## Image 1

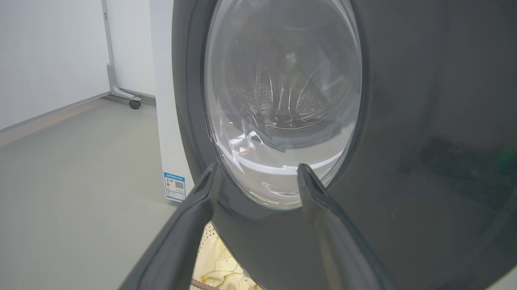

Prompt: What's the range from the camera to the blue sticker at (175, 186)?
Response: 58.7 centimeters

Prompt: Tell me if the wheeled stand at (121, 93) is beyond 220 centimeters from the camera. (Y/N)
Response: N

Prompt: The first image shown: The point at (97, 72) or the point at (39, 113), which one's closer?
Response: the point at (39, 113)

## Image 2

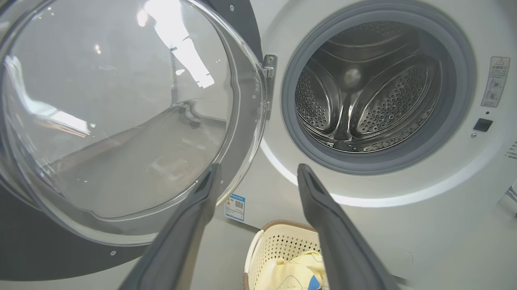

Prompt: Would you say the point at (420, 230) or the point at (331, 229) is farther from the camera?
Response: the point at (420, 230)

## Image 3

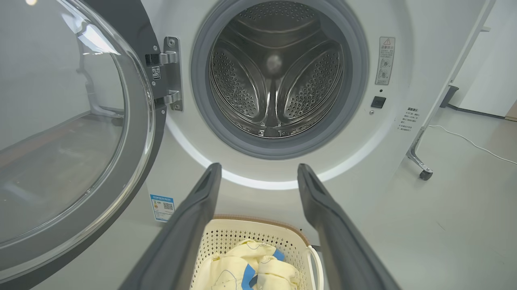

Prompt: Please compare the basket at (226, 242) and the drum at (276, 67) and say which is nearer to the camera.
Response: the basket

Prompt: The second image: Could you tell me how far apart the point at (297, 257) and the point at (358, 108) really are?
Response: 52.1 centimeters

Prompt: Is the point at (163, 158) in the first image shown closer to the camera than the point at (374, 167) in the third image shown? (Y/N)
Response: N

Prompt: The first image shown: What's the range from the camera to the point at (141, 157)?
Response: 80.8 centimeters

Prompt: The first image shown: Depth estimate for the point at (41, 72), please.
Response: 76.5 centimeters

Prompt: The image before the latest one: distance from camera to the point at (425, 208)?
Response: 40.5 centimeters

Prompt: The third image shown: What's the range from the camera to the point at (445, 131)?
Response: 172.8 centimeters

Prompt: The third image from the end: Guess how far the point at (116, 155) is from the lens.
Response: 79.0 centimeters

